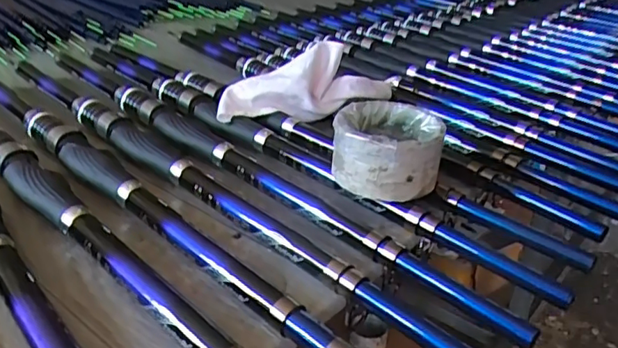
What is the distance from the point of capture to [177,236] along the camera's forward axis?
1.159 feet

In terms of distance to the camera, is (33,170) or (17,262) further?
(33,170)

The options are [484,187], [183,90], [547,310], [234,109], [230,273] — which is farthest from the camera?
[547,310]

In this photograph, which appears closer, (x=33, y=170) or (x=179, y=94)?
(x=33, y=170)

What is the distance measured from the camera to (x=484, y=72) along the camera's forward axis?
71.1 centimetres

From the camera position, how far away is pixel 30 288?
30.6cm

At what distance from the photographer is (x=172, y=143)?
496 mm

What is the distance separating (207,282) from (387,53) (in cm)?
50.8

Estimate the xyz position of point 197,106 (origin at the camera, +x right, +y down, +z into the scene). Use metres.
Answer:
(-0.113, -0.068, 0.548)

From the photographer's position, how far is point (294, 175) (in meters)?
0.47

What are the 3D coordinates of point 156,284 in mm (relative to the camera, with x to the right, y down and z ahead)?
(-86, 63, 309)

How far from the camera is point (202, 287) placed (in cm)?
33.0

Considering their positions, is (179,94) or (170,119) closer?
(170,119)

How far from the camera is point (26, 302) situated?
29.2cm

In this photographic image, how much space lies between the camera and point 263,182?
0.42 meters

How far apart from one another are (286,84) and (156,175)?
0.16 metres

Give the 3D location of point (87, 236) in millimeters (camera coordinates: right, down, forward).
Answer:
(-141, 40, 347)

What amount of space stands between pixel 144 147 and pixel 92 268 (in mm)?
136

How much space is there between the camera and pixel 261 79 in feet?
1.75

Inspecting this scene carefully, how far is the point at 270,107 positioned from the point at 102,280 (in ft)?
0.84

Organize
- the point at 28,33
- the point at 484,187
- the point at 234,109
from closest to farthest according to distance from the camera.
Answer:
the point at 484,187 → the point at 234,109 → the point at 28,33

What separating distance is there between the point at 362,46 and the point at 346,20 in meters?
0.16

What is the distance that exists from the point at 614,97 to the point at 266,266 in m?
0.53
